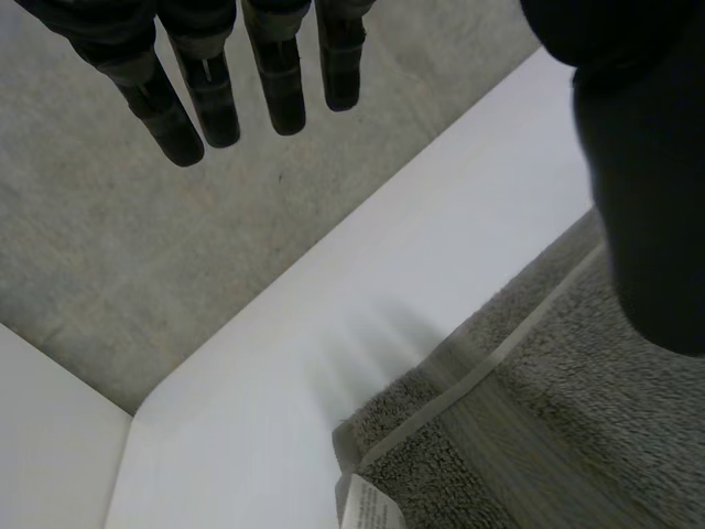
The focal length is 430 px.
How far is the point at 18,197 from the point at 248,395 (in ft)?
1.15

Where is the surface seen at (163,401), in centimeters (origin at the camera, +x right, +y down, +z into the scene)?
(-22.9, 16.1, 51.7)

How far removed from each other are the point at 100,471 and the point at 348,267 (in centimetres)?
32.9

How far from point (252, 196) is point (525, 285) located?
1.272 feet

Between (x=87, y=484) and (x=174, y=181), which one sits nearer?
(x=87, y=484)

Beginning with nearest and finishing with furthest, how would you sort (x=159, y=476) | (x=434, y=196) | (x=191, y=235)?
(x=159, y=476)
(x=434, y=196)
(x=191, y=235)

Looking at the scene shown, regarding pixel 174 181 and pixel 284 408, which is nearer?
pixel 284 408

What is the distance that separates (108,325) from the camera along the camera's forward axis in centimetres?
54.0

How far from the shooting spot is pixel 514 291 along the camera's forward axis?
0.27 m

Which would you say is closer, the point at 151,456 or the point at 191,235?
the point at 151,456

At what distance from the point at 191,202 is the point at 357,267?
23.6 cm

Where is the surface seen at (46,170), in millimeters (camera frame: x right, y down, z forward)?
(-342, -109, 478)

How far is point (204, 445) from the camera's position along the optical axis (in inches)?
14.60

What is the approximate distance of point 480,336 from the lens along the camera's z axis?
0.26 meters

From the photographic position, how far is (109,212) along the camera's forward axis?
50.9 centimetres

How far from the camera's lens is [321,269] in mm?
514

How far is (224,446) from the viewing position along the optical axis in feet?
1.15

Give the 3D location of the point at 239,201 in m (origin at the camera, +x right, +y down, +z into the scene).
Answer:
(-0.146, -0.086, 0.553)

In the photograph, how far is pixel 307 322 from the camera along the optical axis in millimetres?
426

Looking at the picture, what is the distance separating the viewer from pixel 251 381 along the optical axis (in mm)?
406

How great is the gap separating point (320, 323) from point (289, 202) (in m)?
0.22

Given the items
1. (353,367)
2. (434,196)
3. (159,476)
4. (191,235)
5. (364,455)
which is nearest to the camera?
(364,455)

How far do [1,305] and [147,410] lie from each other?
205 mm
